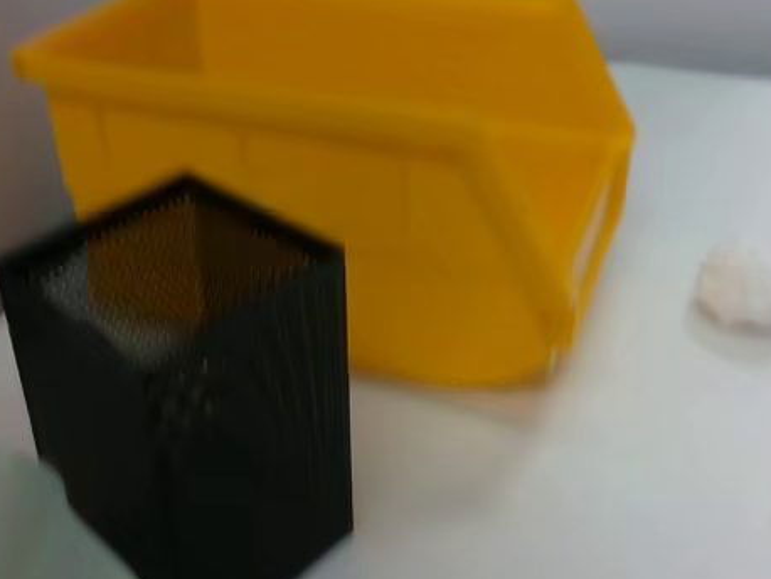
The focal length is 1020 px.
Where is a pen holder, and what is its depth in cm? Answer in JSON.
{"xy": [194, 408], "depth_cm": 26.0}
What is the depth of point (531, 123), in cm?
45.6
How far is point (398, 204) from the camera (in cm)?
35.6
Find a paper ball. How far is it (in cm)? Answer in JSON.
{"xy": [756, 285], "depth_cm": 41.8}
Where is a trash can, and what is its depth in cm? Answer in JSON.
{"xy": [337, 170], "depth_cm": 36.0}
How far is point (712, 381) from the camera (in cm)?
39.8
